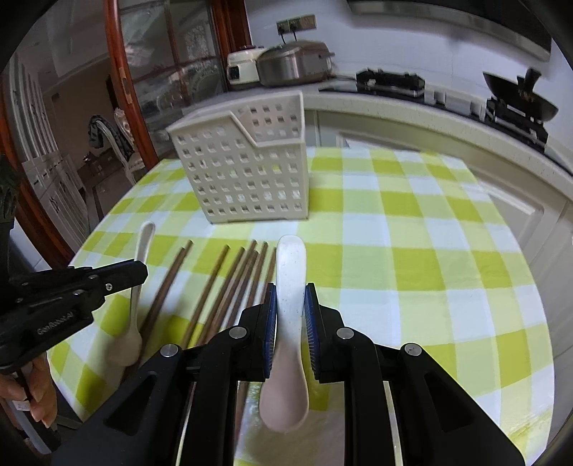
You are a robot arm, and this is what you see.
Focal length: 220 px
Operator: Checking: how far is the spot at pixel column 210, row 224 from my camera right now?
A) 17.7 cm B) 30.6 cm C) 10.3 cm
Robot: B
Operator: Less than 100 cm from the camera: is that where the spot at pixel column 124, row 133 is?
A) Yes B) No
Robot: B
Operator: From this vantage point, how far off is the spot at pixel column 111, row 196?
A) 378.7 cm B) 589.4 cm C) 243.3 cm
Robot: C
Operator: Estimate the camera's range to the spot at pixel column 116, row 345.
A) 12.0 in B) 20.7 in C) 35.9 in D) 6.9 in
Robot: D
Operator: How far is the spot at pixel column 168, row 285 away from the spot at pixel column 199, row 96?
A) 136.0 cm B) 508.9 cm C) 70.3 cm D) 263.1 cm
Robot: A
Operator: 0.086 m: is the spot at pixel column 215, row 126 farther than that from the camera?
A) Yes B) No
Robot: A
